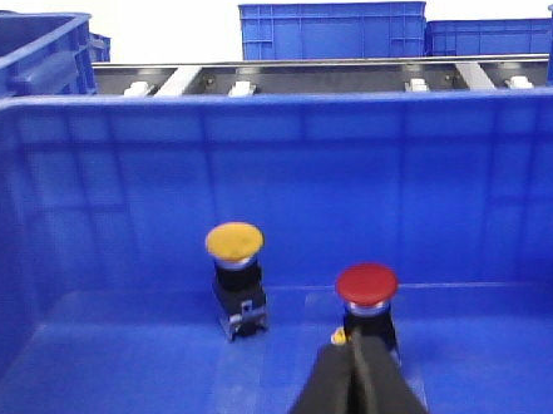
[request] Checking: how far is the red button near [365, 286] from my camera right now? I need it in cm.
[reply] 37.4 cm
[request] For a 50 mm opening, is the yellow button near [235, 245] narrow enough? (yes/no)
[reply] yes
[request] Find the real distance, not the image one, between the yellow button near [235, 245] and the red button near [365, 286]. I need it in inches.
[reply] 3.9 in
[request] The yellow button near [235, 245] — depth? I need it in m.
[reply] 0.415 m
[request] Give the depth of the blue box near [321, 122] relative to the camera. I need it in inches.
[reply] 16.8 in
